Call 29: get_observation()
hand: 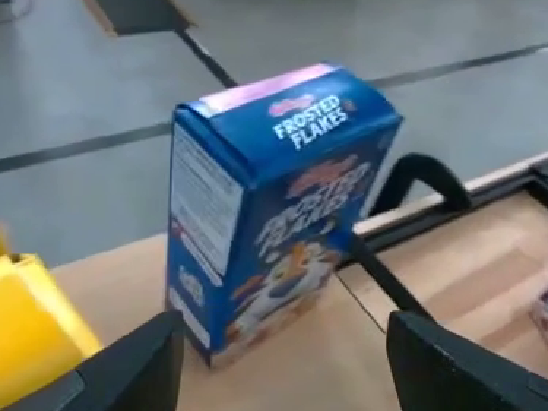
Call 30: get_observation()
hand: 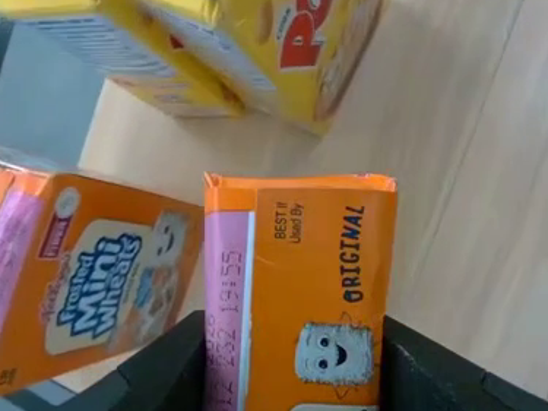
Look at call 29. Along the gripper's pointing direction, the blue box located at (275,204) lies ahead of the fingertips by 5.1 cm.
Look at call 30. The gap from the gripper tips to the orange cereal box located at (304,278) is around 3.1 cm.
